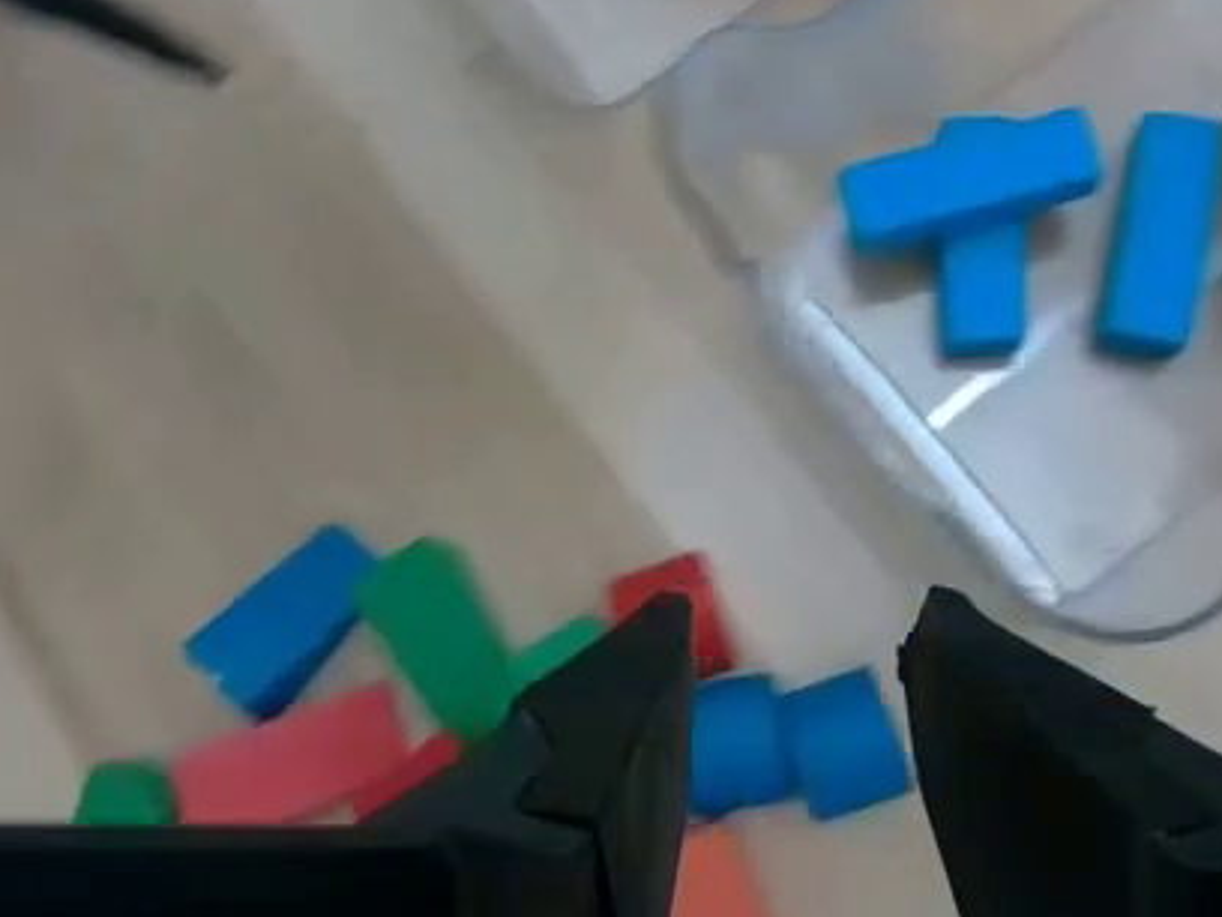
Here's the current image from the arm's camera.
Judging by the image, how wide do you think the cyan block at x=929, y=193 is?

25 millimetres

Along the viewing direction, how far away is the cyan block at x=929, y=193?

290 millimetres

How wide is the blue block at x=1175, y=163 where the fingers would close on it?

28 millimetres

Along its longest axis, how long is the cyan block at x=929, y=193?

78 millimetres

